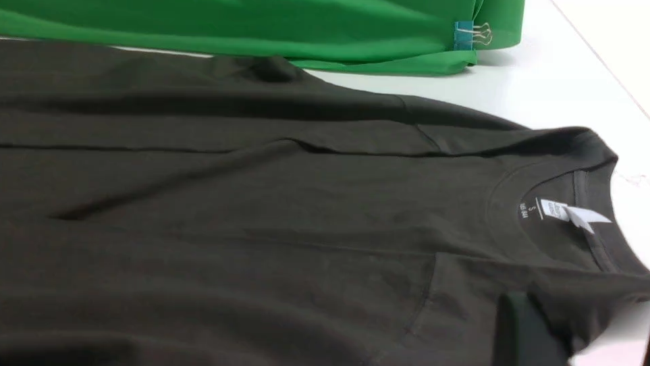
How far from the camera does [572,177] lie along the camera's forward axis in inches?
18.11

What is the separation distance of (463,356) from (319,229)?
138mm

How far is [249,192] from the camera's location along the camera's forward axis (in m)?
0.45

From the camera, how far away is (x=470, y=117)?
0.52 metres

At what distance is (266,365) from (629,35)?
2.108 ft

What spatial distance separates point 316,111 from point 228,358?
26.5cm

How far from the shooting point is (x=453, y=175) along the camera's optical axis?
0.47m

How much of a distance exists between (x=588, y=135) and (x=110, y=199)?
361 mm

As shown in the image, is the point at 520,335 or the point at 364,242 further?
the point at 364,242

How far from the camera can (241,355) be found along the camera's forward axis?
0.32 meters

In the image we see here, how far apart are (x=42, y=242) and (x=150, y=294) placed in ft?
0.29

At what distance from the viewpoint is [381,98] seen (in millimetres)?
535

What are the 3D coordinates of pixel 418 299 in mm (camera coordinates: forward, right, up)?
(354, 54, -68)

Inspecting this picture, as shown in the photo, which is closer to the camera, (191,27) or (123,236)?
(123,236)

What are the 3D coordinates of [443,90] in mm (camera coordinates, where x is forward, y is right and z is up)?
(599, 117, 92)

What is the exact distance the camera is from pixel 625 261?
14.79 inches

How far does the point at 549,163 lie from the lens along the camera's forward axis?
47.8 cm

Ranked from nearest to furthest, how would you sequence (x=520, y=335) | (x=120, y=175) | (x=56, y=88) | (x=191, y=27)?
(x=520, y=335), (x=120, y=175), (x=56, y=88), (x=191, y=27)

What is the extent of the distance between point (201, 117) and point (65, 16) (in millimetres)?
250

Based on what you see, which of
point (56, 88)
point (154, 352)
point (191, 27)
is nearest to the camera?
point (154, 352)

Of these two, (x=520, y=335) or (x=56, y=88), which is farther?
(x=56, y=88)

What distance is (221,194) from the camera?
446 millimetres

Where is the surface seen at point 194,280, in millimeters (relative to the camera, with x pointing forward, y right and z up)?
(368, -76, -57)
